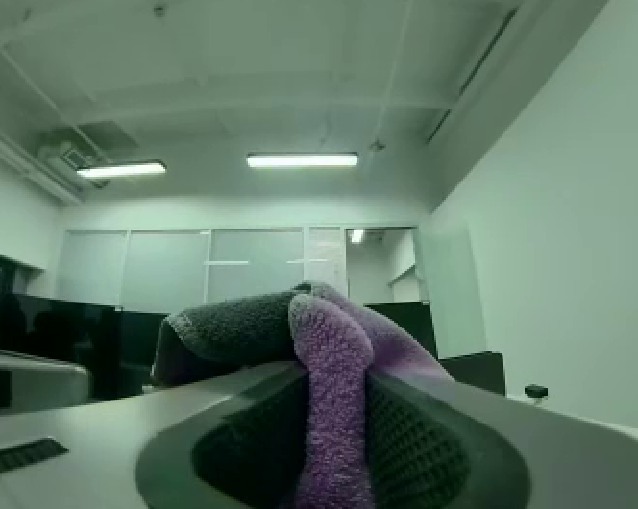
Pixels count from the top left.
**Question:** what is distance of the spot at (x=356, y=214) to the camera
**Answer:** Close to 389.9 cm.

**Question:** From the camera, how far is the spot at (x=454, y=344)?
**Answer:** Approximately 300.3 cm.

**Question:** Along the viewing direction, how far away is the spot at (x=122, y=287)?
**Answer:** 369.7 cm, roughly.

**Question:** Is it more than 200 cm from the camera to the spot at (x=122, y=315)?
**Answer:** No

